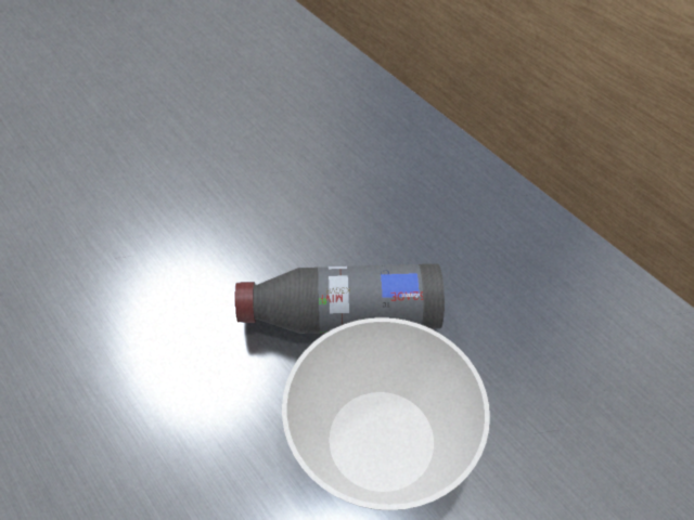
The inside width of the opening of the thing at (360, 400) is 12 cm.
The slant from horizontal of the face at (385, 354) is 63°.
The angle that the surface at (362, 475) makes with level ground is 0°.
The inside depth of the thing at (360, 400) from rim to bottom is 5 cm.
